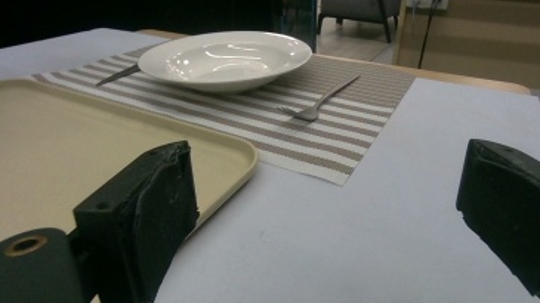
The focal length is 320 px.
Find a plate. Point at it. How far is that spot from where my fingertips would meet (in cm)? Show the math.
Where the fingertips would meet: at (329, 182), depth ≈ 11.2 cm
Plate: at (218, 62), depth ≈ 45.9 cm
Forward = object depth - fingertip depth = 45.9 - 11.2 = 34.7 cm
Right of the fingertips ≈ -13.2 cm
Down from the fingertips ≈ -15.1 cm
Distance = sqrt(forward^2 + right^2 + down^2) = sqrt(34.7^2 + (-13.2)^2 + (-15.1)^2) = 40.1 cm
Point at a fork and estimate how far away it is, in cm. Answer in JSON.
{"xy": [308, 114], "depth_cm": 34.1}
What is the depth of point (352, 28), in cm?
379.1
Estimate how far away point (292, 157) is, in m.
0.28
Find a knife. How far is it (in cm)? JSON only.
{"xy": [114, 77], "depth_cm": 43.3}
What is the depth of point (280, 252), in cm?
19.5
